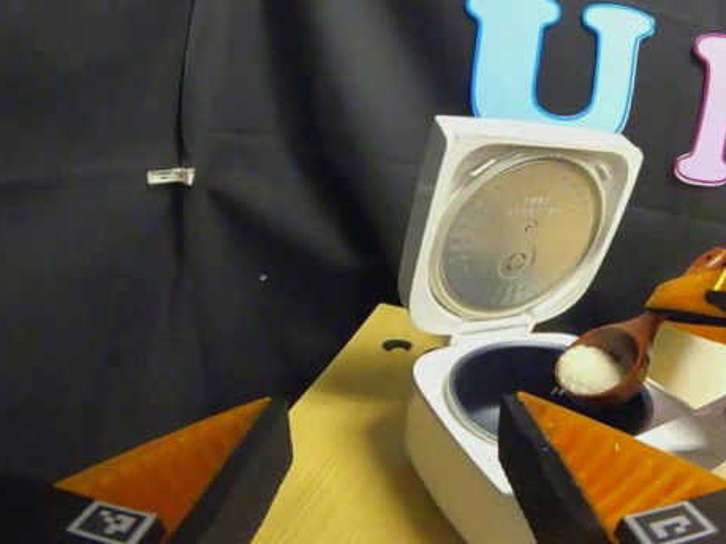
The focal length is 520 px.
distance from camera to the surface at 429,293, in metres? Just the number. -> 0.478
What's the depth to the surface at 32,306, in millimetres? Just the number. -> 622
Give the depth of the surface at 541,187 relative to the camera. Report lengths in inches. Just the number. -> 17.3
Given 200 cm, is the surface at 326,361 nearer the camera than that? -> yep
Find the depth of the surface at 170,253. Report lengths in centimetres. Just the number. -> 91.1
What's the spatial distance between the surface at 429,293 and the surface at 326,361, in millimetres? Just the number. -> 630
